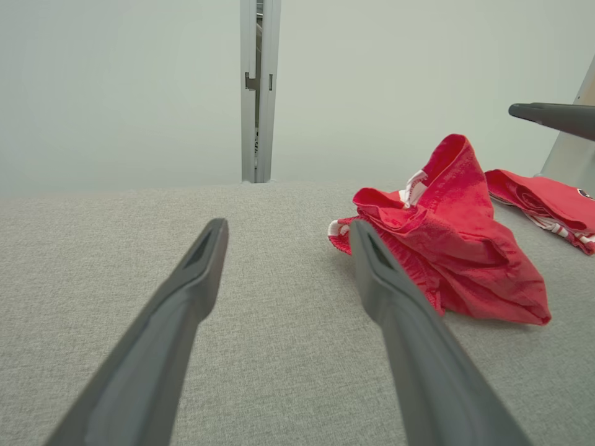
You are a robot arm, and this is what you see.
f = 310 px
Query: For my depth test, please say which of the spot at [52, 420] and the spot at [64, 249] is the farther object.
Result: the spot at [64, 249]
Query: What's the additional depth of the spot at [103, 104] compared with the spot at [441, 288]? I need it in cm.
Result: approximately 34.7 centimetres
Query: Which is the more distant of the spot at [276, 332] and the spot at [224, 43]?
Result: the spot at [224, 43]
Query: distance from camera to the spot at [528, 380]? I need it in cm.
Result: approximately 23.3 centimetres
